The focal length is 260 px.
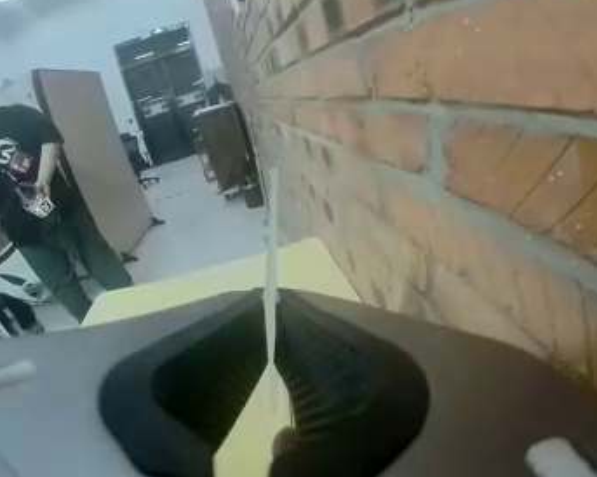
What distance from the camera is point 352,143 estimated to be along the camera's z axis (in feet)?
0.92

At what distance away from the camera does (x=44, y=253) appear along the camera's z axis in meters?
1.13

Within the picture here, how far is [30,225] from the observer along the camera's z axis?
1007 millimetres

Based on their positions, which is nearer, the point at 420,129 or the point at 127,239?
the point at 420,129

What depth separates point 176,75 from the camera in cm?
415.9

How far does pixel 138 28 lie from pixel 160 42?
0.53 m

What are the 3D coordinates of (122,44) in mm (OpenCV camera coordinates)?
(-3429, -3560, 3453)

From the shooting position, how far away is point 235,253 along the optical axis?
7.051 feet

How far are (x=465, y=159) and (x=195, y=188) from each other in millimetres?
3807

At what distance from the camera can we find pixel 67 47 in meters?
2.97

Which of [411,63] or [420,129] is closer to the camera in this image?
[411,63]

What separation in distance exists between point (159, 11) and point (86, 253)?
16.047 ft

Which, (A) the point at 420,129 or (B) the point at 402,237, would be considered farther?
(B) the point at 402,237

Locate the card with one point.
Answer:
[268,249]

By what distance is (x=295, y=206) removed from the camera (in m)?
0.92

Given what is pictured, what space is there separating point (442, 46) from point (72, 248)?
184.3 centimetres

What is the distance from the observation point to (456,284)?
19.4 cm

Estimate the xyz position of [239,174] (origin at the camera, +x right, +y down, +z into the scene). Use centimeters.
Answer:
(-63.4, -66.5, 270.1)
